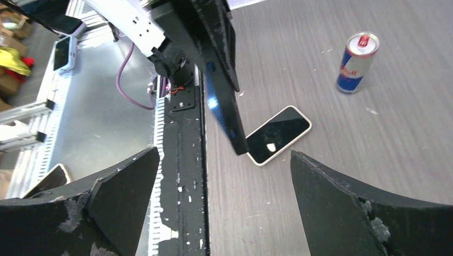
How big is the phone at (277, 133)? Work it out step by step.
Real span ≈ 15.1 cm
Opposite edges: (249, 155), (303, 114)
Span in the image = √((303 - 249)² + (155 - 114)²) = 68 px
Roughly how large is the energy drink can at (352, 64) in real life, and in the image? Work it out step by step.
Real span ≈ 13.4 cm
Opposite edges: (341, 91), (368, 32)
Span in the image = √((368 - 341)² + (91 - 32)²) = 65 px
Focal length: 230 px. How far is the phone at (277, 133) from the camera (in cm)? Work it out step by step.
Distance = focal length · real span / span in the image = 230 · 15.1 / 68 = 51.1 cm
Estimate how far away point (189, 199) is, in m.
0.51
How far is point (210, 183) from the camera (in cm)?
51.8
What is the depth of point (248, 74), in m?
0.61
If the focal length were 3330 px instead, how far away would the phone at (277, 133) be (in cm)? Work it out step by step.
Distance = focal length · real span / span in the image = 3330 · 15.1 / 68 = 739.5 cm
